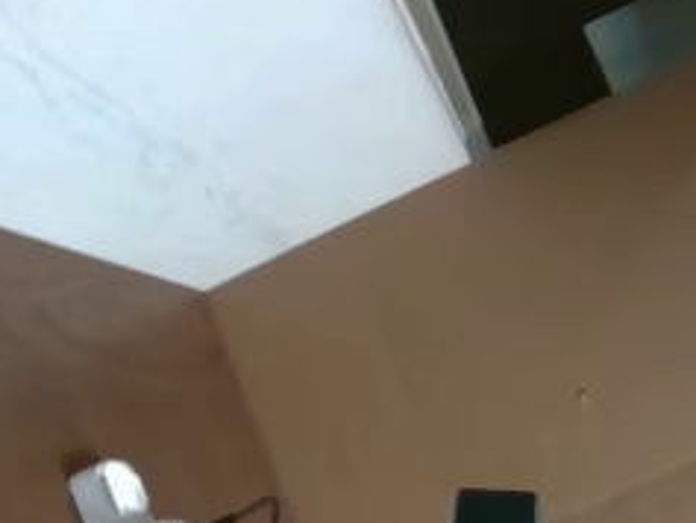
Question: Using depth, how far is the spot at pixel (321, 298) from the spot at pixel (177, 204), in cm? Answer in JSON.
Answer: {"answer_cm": 28.1}

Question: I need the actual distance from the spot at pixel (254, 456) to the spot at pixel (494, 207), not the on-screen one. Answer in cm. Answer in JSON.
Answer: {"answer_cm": 39.1}

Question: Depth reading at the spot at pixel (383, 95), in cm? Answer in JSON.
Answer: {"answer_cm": 84.5}

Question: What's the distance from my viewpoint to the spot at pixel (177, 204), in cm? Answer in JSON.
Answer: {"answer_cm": 89.9}

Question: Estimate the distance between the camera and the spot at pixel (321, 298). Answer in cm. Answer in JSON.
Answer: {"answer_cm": 113.4}

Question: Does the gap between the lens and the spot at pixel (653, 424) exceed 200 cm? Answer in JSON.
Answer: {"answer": false}

